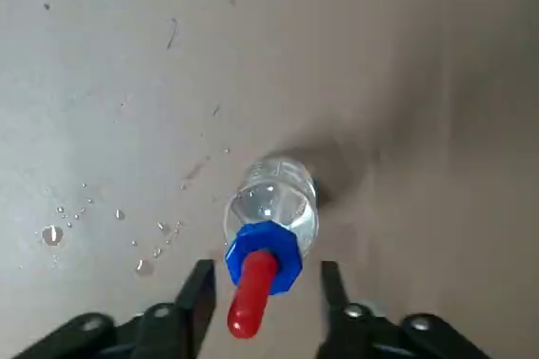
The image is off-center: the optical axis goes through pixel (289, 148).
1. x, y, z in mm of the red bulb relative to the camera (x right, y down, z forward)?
(-13, 51, 158)
